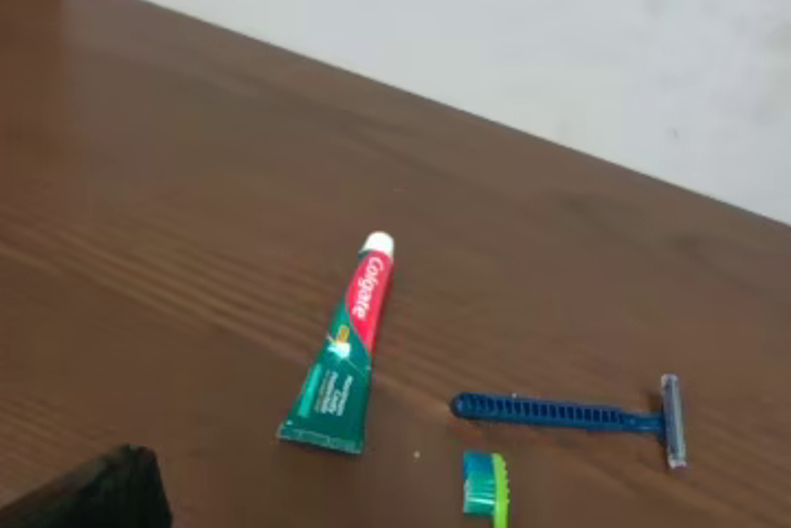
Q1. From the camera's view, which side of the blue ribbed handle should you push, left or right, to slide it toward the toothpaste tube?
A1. right

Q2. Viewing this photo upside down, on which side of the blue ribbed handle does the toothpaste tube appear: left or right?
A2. right

